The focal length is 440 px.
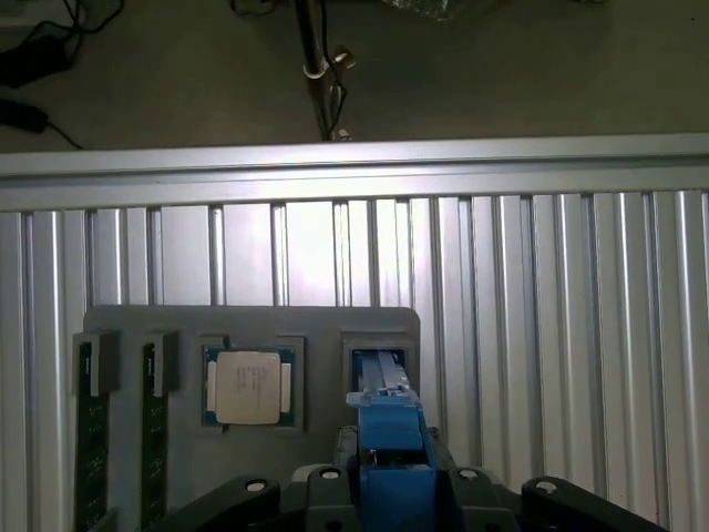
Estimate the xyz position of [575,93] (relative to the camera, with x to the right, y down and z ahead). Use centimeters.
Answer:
(57.0, -45.6, 110.9)

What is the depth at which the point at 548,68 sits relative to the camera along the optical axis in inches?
43.72

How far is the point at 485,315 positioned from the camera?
277 millimetres

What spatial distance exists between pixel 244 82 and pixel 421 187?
99.0 centimetres

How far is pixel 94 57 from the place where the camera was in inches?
43.66

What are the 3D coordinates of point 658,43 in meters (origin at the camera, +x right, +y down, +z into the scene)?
(0.798, -0.595, 1.129)

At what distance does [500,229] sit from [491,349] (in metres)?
0.077

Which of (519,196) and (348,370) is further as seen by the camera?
(519,196)

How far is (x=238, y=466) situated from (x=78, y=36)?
128.3 centimetres

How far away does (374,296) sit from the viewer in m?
0.275

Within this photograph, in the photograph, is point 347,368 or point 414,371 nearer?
point 347,368

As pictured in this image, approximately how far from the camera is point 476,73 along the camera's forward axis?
1.100 metres

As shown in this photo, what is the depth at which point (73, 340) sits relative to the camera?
0.241 m

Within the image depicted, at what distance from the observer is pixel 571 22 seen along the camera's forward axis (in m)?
1.123

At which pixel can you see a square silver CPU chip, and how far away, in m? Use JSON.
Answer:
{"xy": [246, 388], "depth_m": 0.252}

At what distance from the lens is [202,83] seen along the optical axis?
1.109m

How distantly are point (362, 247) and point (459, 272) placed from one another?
0.207ft

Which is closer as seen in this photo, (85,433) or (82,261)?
(85,433)
